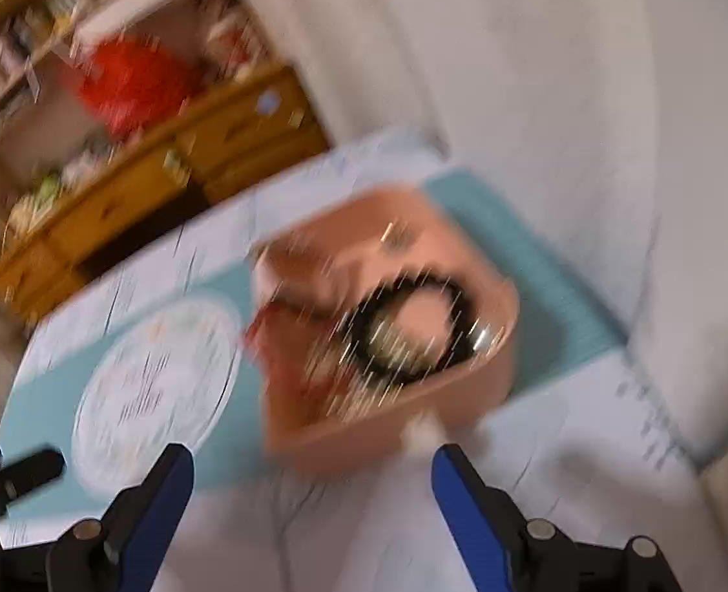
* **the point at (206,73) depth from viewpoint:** 1.076 m
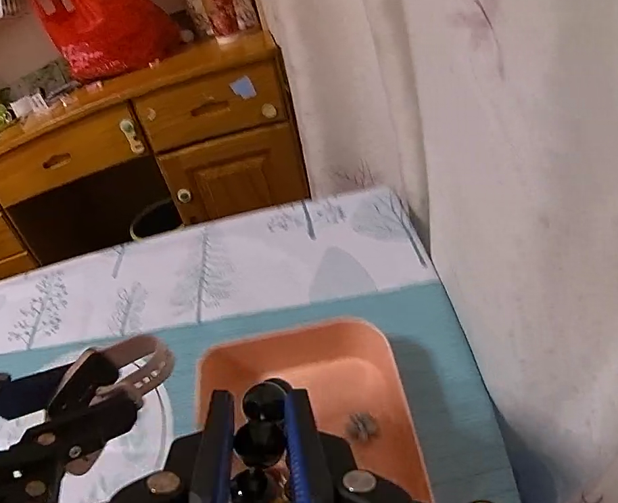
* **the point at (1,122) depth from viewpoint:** 1.025 m
